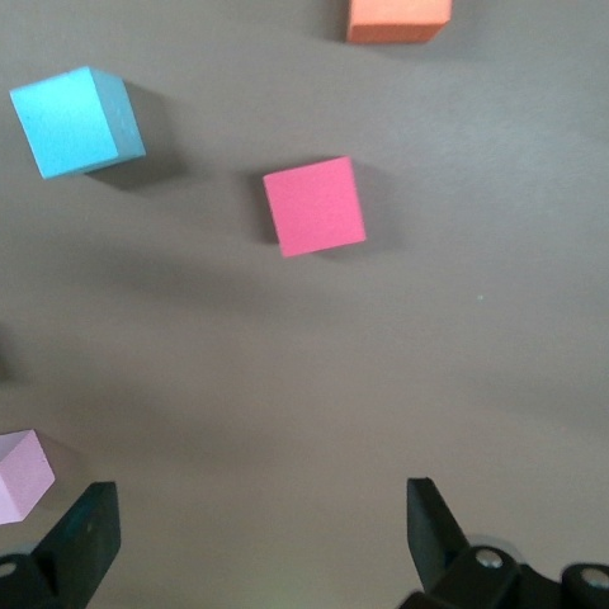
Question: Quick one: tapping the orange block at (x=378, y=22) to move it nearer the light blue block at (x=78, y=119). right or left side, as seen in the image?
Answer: Right

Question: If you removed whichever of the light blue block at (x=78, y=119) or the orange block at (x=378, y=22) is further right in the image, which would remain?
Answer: The light blue block

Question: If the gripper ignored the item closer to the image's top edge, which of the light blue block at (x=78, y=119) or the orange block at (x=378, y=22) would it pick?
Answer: The light blue block

